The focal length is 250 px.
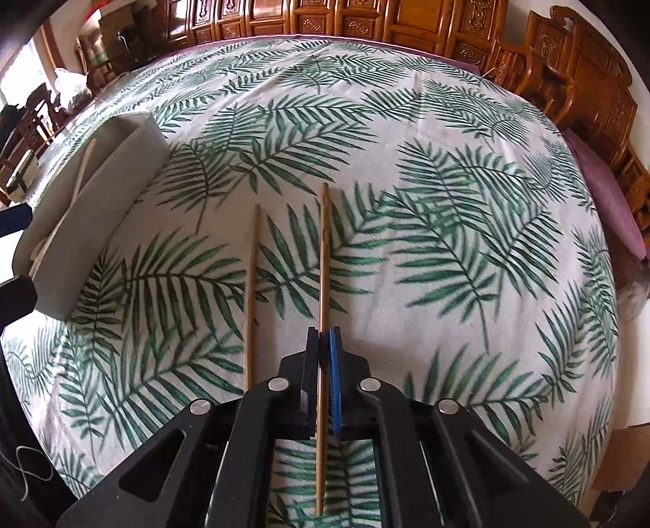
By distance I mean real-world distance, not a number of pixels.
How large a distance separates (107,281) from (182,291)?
3.21 inches

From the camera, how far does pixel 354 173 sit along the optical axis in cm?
17.8

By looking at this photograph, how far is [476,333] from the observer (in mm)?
129

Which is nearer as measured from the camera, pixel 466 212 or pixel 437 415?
pixel 437 415

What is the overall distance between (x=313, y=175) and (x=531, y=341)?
20.0cm

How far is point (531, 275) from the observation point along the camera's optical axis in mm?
143

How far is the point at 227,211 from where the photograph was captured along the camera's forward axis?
0.165m

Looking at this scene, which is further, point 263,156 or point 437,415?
point 263,156

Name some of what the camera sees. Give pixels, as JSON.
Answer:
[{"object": "tray", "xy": [94, 203]}]

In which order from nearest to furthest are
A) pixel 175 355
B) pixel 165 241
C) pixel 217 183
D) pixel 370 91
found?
1. pixel 175 355
2. pixel 165 241
3. pixel 217 183
4. pixel 370 91

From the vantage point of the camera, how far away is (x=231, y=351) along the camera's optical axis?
12.7cm

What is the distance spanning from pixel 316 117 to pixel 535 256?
0.236 metres

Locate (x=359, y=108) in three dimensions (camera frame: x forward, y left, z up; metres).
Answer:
(0.218, -0.037, 0.173)

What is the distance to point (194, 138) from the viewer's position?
0.207 meters

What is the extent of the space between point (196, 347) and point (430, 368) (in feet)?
0.435

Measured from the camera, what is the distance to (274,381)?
7.9 cm

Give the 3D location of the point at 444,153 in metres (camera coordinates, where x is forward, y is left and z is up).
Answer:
(0.192, -0.112, 0.112)

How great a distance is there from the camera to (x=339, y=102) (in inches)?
8.80
